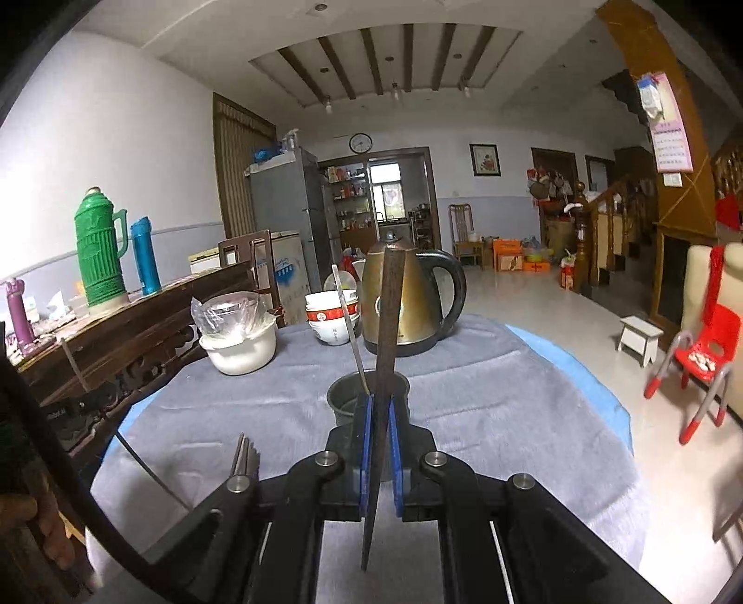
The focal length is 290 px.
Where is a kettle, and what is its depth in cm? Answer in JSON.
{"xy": [421, 328], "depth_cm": 53.2}
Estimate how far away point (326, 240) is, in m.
3.38
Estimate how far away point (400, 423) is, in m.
0.10
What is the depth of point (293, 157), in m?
2.52
